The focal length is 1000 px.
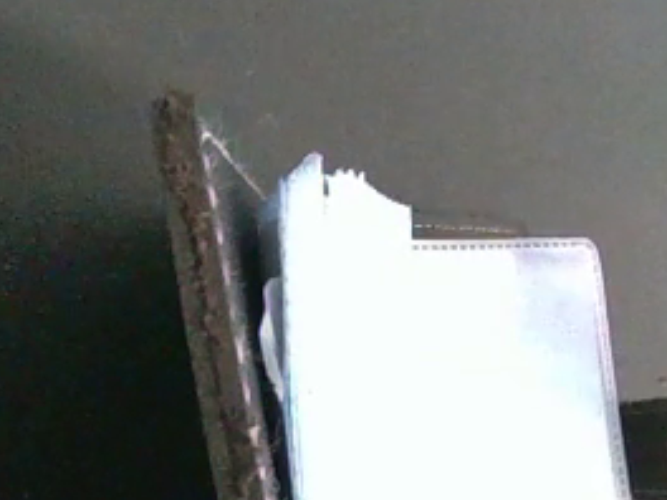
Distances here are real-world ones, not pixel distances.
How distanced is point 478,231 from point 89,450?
4.03 inches

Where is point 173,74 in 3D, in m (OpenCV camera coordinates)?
(-0.023, -0.024, 0.143)

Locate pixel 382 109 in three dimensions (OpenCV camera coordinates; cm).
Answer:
(0.9, -2.4, 18.1)

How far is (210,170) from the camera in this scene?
8.3 cm

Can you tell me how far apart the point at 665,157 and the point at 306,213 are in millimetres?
216

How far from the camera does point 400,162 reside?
0.603 ft

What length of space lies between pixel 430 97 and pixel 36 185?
0.302 ft

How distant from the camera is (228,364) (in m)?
0.08

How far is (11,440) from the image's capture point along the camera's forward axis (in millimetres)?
115

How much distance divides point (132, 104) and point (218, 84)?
1.7 cm

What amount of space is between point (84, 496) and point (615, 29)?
19.6 cm

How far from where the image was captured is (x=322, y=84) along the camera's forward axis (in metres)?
0.17

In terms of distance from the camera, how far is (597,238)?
24.5 cm

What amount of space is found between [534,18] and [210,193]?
0.17m

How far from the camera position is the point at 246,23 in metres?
0.16

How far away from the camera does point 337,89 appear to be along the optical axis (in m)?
0.17

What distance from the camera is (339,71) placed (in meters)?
0.17

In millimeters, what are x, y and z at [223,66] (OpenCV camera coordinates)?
(-16, -27, 151)
